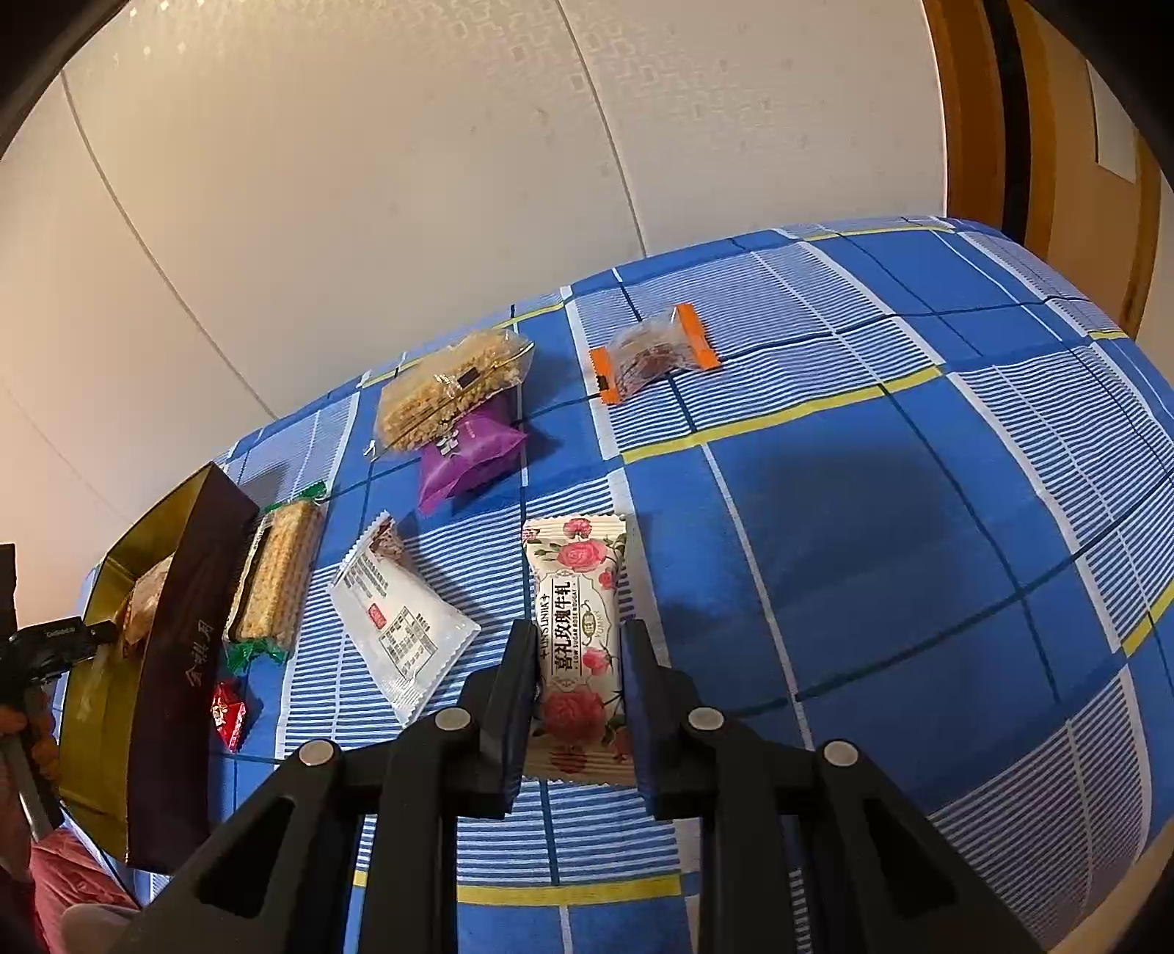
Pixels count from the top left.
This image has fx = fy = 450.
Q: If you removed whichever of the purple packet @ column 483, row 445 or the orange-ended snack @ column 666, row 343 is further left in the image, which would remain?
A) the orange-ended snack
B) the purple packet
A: A)
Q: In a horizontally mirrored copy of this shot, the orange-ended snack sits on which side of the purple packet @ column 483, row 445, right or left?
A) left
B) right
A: A)
